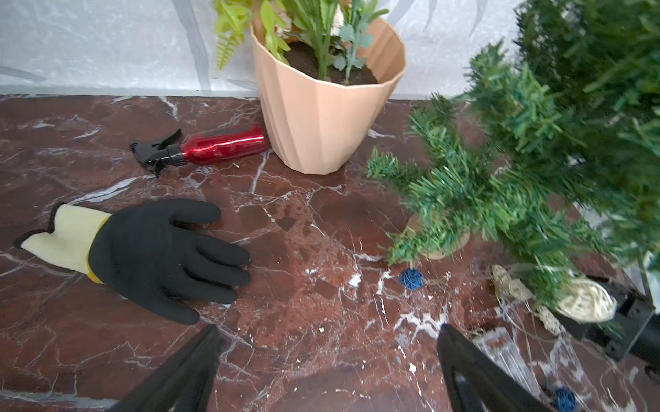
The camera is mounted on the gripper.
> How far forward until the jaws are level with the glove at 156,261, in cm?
14.8 cm
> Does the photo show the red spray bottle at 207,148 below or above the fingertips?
Above
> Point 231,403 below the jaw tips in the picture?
Yes
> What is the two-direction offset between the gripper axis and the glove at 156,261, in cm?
Left 19.8 cm, down 8.6 cm
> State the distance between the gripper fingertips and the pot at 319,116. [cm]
23.1 cm
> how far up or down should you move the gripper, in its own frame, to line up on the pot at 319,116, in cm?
Up 5.2 cm
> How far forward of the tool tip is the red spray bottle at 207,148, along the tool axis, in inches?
11.0 in
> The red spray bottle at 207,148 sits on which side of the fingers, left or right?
Left
